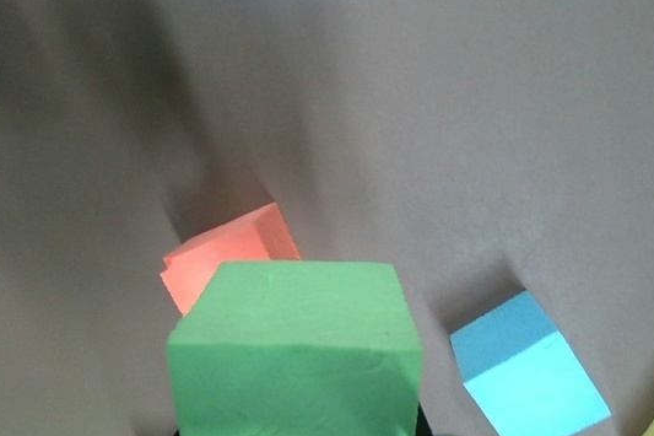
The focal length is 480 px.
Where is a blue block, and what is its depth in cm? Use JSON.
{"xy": [523, 372], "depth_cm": 25.5}
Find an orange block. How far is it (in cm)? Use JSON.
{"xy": [258, 236], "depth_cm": 24.7}
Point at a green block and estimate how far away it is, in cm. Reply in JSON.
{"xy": [296, 359], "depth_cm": 10.8}
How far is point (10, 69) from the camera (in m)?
0.295
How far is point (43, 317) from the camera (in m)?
0.336
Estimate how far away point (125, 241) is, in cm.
31.7
